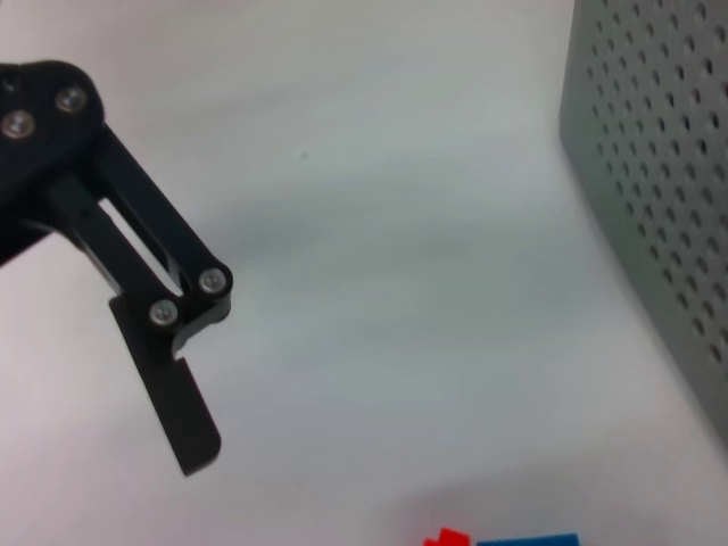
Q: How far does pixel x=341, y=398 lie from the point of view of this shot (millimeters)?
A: 260
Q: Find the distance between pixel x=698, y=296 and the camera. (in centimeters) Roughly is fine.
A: 21
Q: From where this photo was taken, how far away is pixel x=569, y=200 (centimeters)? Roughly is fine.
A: 30
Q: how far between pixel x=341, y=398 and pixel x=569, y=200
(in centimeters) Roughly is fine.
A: 13
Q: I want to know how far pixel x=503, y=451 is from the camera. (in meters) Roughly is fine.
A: 0.24
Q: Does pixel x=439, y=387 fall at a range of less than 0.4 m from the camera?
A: yes
